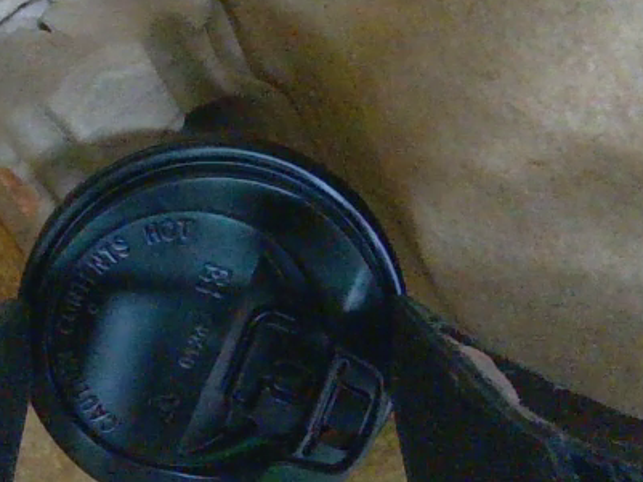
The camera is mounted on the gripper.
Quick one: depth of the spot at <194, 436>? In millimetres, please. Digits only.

148

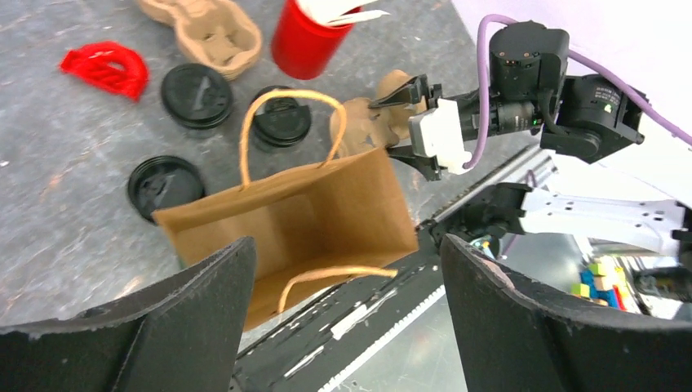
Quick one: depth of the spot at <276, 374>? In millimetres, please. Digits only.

528

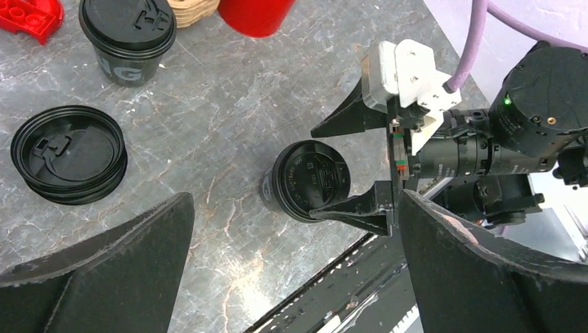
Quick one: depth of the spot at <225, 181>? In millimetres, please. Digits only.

444

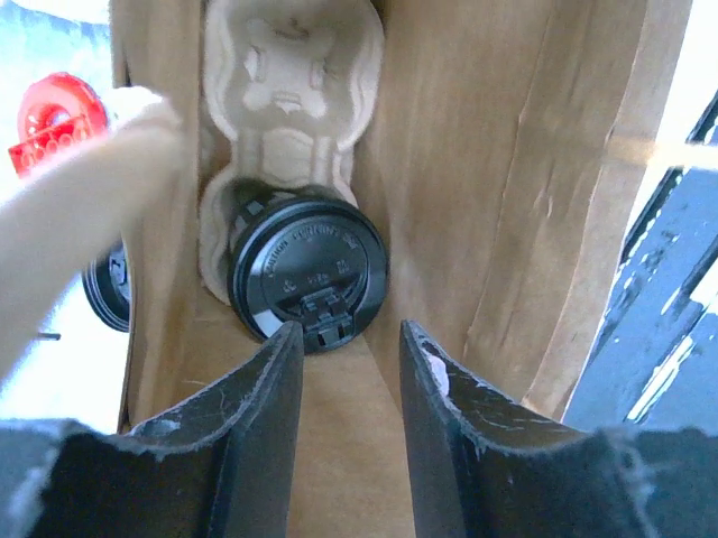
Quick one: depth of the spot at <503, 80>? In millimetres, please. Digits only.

163

